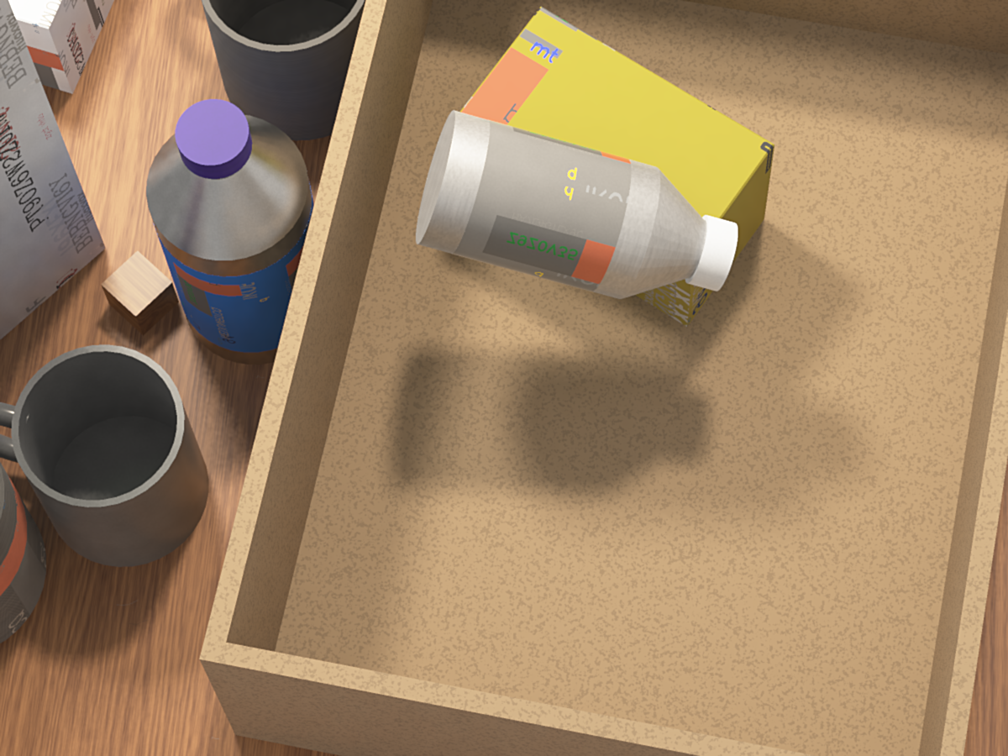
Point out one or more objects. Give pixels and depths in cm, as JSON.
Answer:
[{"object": "bottle", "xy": [231, 226], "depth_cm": 115.7}]

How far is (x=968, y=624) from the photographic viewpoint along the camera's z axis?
1.097 metres

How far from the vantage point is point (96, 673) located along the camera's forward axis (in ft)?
4.015

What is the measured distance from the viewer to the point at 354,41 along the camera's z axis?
125.7cm

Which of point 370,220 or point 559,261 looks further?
point 370,220

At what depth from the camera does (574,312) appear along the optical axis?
4.191ft

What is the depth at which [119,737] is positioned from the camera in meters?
1.213

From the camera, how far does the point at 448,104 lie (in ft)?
4.326

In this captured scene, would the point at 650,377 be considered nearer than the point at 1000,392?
No

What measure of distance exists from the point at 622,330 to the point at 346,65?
0.572 feet

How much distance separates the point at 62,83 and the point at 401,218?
0.577ft

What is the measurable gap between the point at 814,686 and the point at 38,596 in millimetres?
343

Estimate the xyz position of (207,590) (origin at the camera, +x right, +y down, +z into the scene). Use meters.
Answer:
(-0.131, 0.094, 1.236)

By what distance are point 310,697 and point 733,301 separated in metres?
0.291

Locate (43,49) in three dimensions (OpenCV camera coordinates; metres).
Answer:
(-0.214, -0.152, 1.293)

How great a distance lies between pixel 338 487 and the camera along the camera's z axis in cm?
124.9

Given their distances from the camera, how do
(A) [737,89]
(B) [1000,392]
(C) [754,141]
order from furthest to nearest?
(A) [737,89] > (C) [754,141] > (B) [1000,392]

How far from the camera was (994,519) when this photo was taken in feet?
3.649
